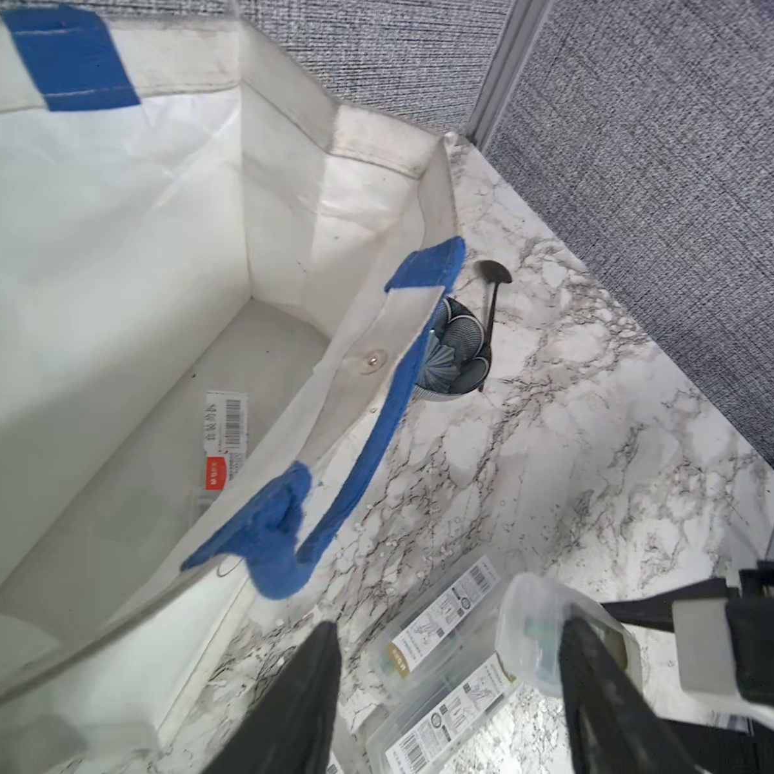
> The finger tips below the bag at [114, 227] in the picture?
yes
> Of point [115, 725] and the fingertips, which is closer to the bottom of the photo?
point [115, 725]
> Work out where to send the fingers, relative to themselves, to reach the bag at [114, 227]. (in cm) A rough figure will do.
19 cm left, 6 cm up, 21 cm forward
